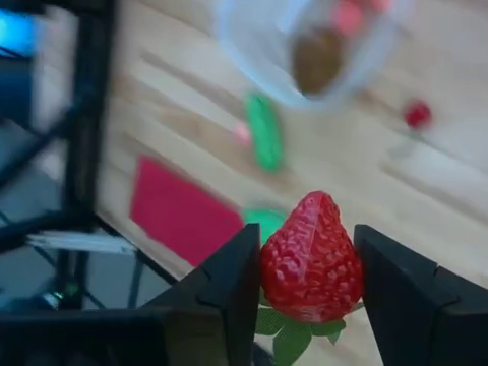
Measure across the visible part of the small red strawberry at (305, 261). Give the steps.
Actual size: about 3.2 cm
Edge pixels: (288, 218), (329, 320)
Size in pixels = sqrt((329 - 288)^2 + (320 - 218)^2) = 110 px
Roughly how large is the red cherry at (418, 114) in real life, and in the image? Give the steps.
Actual size: about 2.6 cm
Edge pixels: (418, 101), (418, 129)
Size in pixels = 129 - 101 = 28 px
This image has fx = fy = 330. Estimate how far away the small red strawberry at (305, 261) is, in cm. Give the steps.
Distance = focal length * actual size / size in pixels = 330 * 3.2 / 110 = 9.6 cm
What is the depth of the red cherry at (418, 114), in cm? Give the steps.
Distance = focal length * actual size / size in pixels = 330 * 2.6 / 28 = 30.6 cm
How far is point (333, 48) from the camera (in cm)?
29.2
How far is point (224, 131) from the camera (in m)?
0.420
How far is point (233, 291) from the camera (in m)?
0.064
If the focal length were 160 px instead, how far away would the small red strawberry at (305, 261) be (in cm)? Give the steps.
Distance = focal length * actual size / size in pixels = 160 * 3.2 / 110 = 4.7 cm
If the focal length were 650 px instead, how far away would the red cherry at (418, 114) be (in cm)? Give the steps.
Distance = focal length * actual size / size in pixels = 650 * 2.6 / 28 = 60.4 cm
